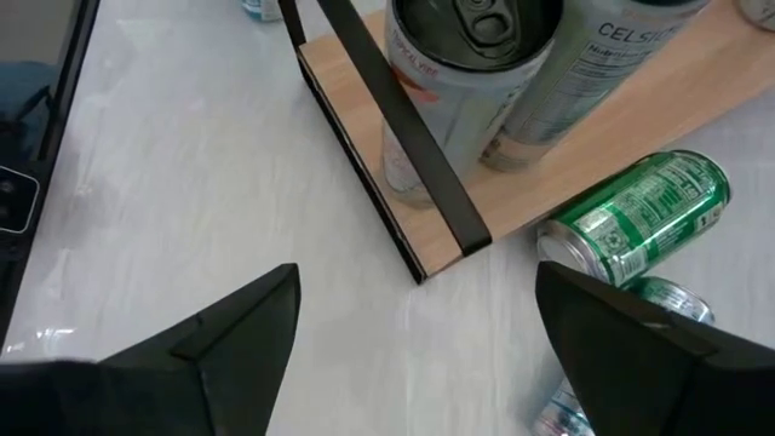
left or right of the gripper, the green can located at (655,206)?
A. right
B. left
A
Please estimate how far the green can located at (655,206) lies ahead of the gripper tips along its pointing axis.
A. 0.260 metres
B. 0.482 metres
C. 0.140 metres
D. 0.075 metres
C
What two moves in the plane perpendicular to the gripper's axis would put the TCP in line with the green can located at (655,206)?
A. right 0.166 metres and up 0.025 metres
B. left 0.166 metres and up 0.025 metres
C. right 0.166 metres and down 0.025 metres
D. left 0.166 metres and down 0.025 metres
C
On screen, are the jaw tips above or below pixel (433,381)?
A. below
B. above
B
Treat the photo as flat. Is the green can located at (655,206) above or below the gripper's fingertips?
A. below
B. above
B
